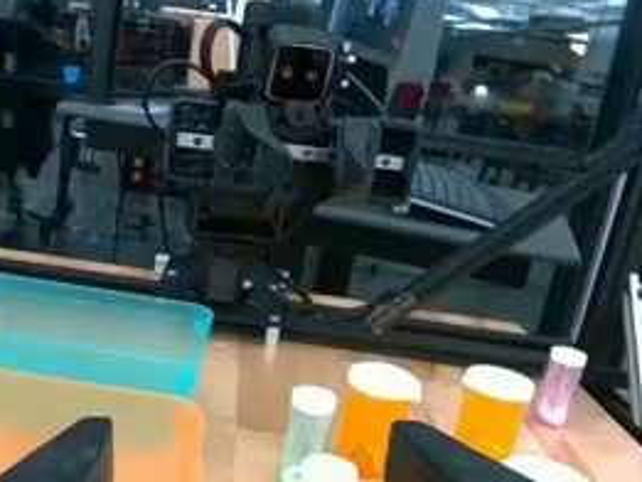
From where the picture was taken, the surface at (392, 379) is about 521 mm away.
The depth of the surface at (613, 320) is 812 mm.
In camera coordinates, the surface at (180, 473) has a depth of 424 mm.
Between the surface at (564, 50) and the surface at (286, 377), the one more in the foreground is the surface at (286, 377).
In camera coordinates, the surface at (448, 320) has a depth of 896 mm.
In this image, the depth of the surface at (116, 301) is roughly 626 mm.
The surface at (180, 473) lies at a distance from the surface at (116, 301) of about 234 mm.
